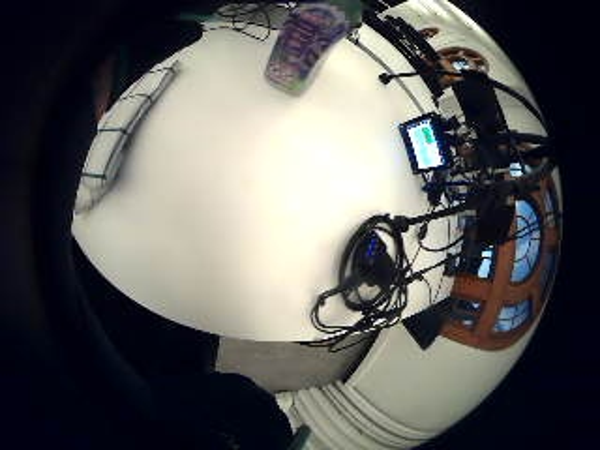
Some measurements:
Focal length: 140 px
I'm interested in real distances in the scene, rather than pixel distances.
Now find how far the spot at pixel (280, 317) is from the spot at pixel (293, 246).

100 millimeters.

What's the range from the camera to the spot at pixel (390, 203)?

246 millimeters.

Work out how far the spot at pixel (287, 310) is from the camera's viewpoint.

165 millimeters.

